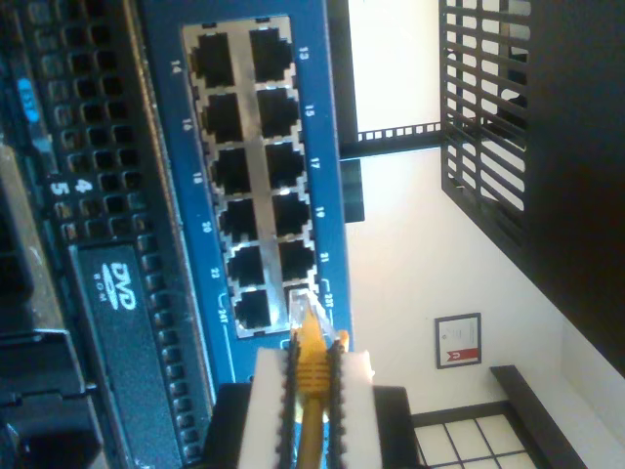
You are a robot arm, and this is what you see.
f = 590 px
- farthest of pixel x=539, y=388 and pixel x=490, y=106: pixel x=539, y=388
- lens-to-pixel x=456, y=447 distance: 318cm
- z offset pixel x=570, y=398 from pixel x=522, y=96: 295cm
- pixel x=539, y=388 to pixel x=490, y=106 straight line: 333cm
